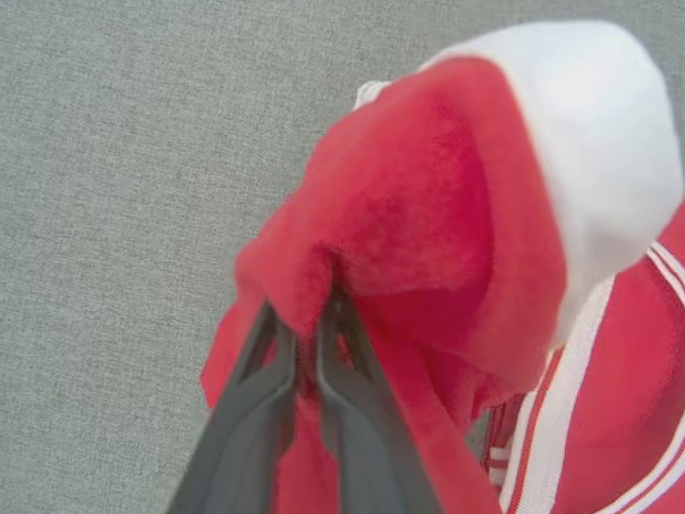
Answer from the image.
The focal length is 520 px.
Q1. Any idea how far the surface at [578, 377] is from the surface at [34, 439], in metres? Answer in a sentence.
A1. Taking depth into account, the surface at [578, 377] and the surface at [34, 439] are 0.232 metres apart.

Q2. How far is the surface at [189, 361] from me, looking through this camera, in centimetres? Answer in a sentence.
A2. The z-distance from the camera to the surface at [189, 361] is 22.7 centimetres.

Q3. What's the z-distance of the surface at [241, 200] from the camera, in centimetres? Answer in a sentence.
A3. The range from the camera to the surface at [241, 200] is 23.4 centimetres.

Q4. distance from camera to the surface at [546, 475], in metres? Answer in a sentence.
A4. The surface at [546, 475] lies at roughly 0.201 metres from the camera.

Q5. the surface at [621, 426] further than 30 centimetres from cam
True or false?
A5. false

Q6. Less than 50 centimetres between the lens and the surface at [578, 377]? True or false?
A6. true

